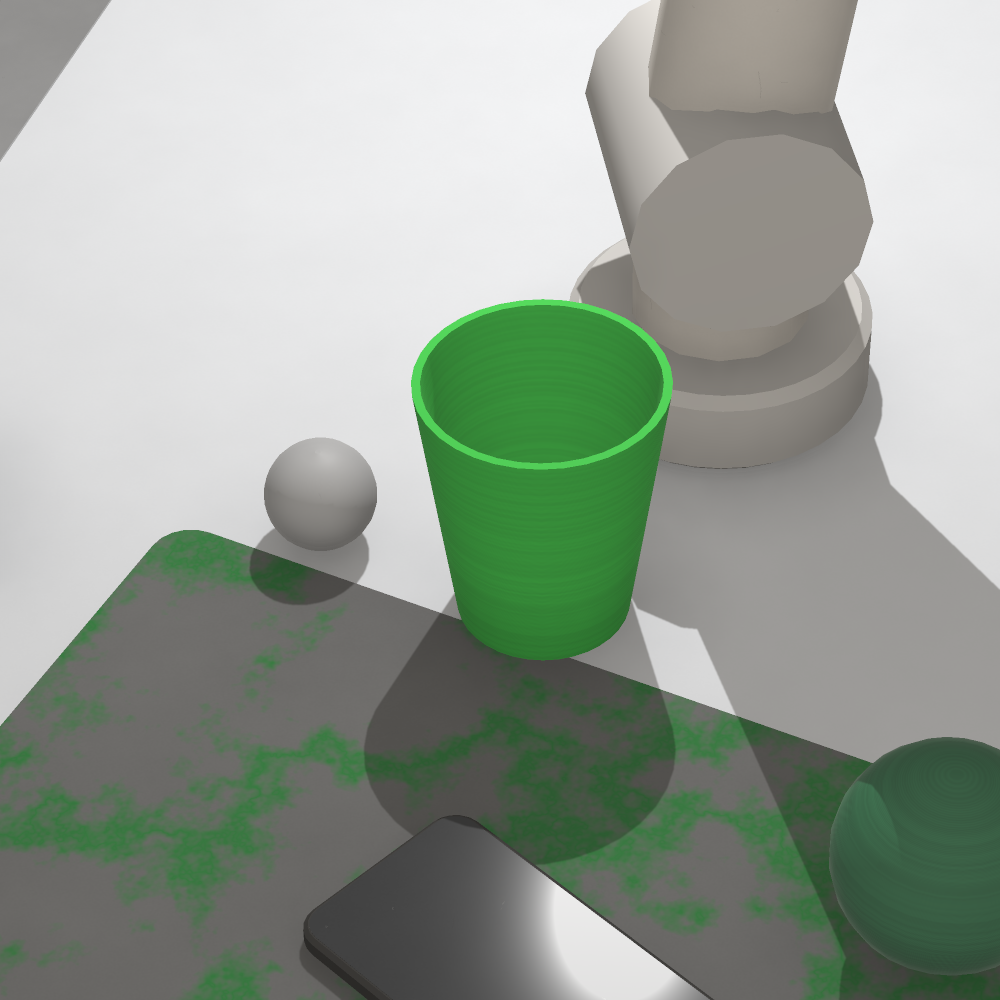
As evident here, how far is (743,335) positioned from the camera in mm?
1227

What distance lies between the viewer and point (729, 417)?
4.006 feet

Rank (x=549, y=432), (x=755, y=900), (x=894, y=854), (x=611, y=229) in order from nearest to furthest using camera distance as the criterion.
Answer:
(x=894, y=854) < (x=755, y=900) < (x=549, y=432) < (x=611, y=229)

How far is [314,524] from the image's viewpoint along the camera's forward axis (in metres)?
1.189

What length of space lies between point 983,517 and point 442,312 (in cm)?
22.8

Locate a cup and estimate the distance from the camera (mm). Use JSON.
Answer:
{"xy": [542, 521], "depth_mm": 1115}

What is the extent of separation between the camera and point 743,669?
1.168 meters

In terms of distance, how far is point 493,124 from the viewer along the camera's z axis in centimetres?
140.0

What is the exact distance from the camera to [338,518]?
1189 mm

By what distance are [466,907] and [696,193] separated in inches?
10.18

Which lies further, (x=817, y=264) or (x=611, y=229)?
(x=611, y=229)

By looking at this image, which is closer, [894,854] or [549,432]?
[894,854]

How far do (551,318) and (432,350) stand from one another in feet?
0.150

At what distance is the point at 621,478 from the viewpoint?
3.648 ft

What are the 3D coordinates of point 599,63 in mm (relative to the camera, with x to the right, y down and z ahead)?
(36, -156, 1225)

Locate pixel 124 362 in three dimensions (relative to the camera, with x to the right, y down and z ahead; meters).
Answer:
(-0.141, -0.052, 1.292)

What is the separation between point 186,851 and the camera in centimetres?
111.0

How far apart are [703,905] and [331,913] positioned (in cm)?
11.8
